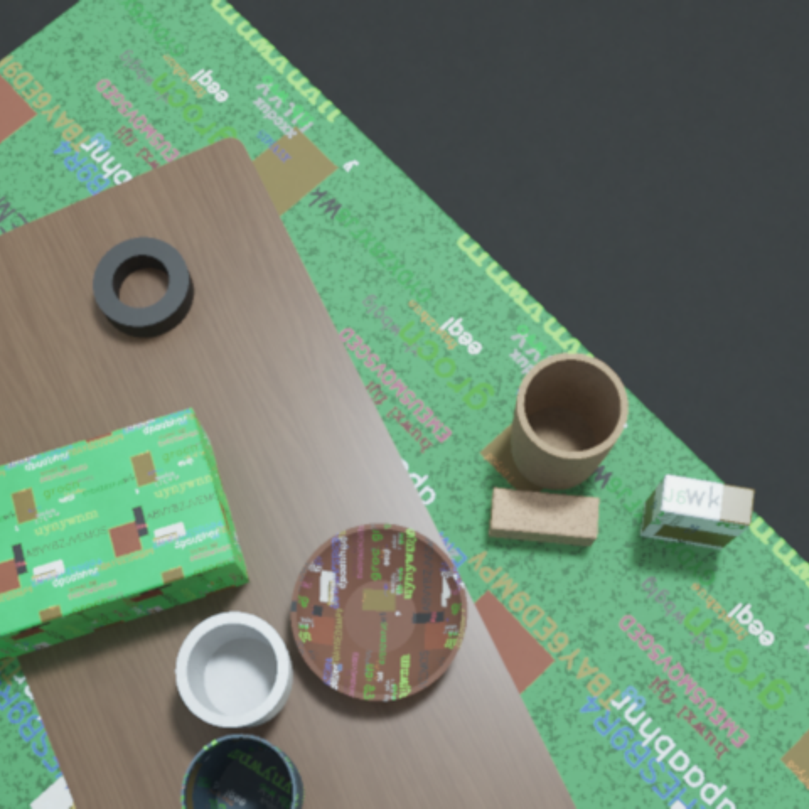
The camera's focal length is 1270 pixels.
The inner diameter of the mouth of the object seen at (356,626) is 3 inches.
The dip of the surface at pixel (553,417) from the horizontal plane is 2 degrees.
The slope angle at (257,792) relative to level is 0 degrees.
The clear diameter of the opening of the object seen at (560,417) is 2 inches.
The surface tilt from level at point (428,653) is 43 degrees.
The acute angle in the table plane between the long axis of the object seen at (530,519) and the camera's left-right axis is 6 degrees.
